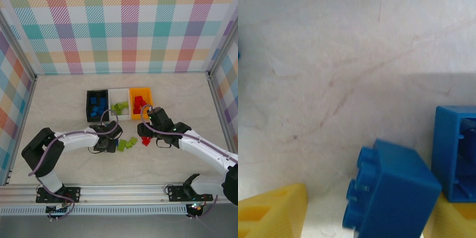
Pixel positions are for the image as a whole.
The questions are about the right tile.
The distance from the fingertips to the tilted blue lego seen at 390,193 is 3.8 centimeters.
